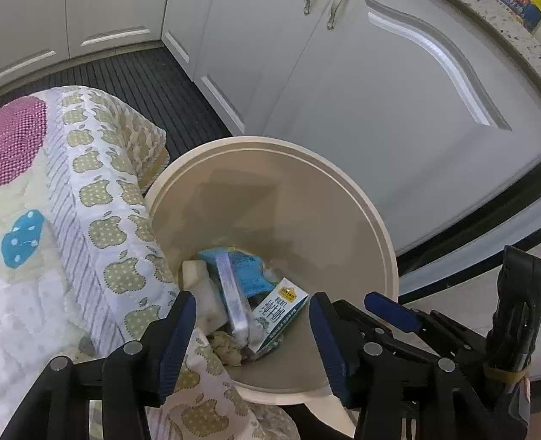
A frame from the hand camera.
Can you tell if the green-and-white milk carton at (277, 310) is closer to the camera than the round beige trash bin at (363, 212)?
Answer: no
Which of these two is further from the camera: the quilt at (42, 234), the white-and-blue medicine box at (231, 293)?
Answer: the white-and-blue medicine box
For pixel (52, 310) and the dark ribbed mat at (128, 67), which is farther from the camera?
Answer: the dark ribbed mat at (128, 67)
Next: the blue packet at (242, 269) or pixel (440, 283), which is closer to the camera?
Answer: pixel (440, 283)
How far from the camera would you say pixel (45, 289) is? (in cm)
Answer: roughly 9.1 cm
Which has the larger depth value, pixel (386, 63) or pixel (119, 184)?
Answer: pixel (386, 63)
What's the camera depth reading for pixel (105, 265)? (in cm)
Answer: roughly 10.9 cm
